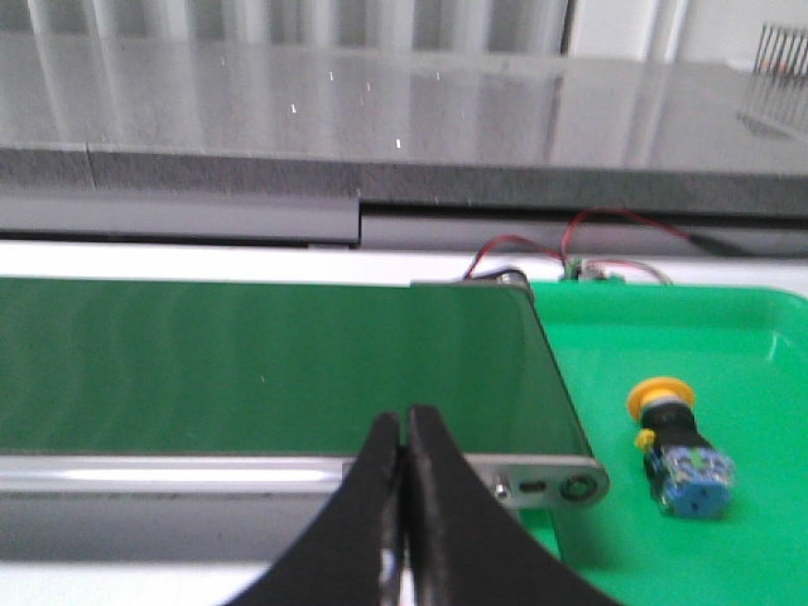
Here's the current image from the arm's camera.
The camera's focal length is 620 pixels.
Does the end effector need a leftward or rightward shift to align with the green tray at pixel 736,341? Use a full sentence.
Horizontally, the green tray at pixel 736,341 is offset from the gripper to the right.
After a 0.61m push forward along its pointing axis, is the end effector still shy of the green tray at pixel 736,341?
No
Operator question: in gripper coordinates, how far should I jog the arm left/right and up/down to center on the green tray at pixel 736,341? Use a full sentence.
In the gripper's own frame, pointing the fingers straight at the green tray at pixel 736,341 calls for a shift of 0.246m right and 0.131m down.
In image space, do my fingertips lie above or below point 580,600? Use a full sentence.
In the photo, the fingertips are above point 580,600.
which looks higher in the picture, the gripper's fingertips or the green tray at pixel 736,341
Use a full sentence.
The green tray at pixel 736,341 is higher in the picture.
